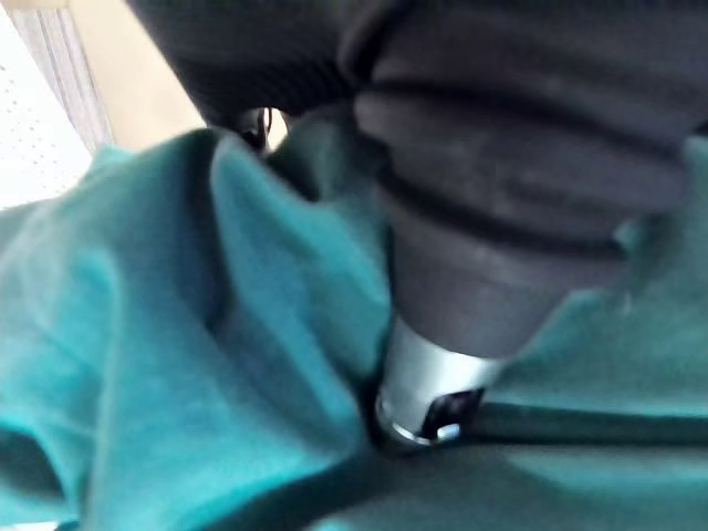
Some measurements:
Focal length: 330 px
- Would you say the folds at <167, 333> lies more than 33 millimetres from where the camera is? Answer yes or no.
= Yes
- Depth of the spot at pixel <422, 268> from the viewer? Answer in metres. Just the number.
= 0.055
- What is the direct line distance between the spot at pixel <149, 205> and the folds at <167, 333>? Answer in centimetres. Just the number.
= 2.5
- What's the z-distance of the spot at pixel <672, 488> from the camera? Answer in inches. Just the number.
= 2.6
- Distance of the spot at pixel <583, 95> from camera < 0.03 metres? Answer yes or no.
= No
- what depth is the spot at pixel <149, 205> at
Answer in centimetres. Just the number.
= 6.5
